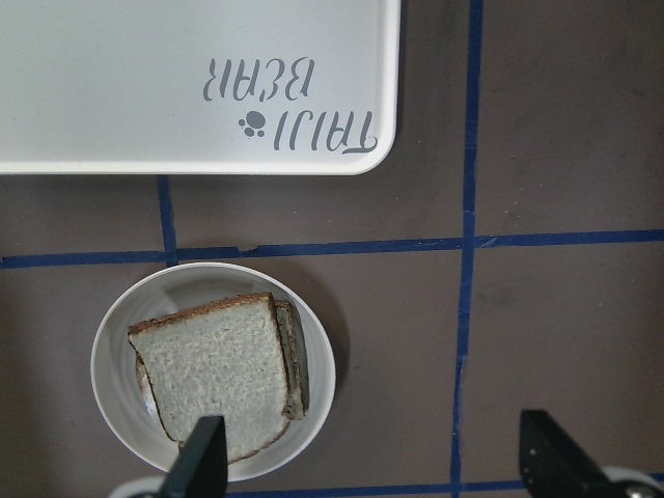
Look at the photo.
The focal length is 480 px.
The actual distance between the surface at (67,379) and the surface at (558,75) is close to 47.6 cm.
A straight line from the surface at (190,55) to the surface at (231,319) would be 20.0 cm long.
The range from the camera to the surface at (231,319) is 37.2 cm.
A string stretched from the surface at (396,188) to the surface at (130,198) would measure 21.2 cm.
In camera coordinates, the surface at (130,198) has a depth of 38.3 cm.
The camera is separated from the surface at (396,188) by 38.5 cm.
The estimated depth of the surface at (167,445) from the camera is 42.2 cm.
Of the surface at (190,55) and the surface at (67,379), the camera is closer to the surface at (190,55).
